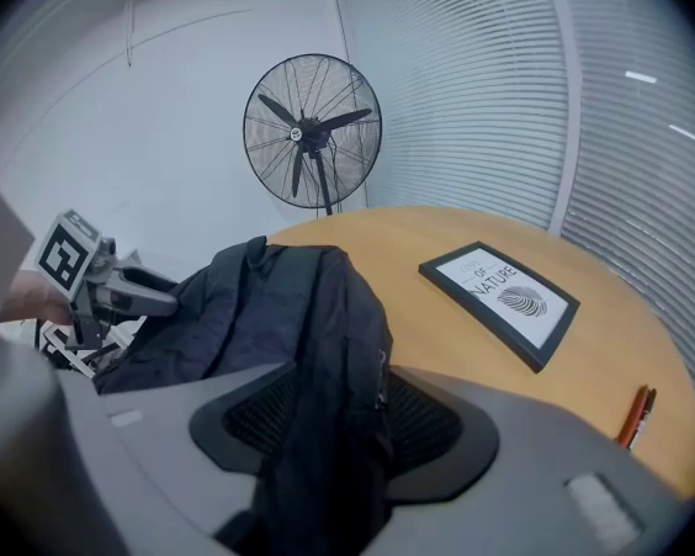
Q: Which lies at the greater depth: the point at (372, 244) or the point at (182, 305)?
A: the point at (372, 244)
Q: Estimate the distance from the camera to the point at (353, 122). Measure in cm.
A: 68.1 centimeters
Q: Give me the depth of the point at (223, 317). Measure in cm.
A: 20.4 centimeters
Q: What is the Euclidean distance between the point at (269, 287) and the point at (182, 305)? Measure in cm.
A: 14.3 centimeters
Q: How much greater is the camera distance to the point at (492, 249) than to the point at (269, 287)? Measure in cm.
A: 7.0 centimeters
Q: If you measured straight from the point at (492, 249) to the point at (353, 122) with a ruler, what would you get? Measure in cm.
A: 78.5 centimeters
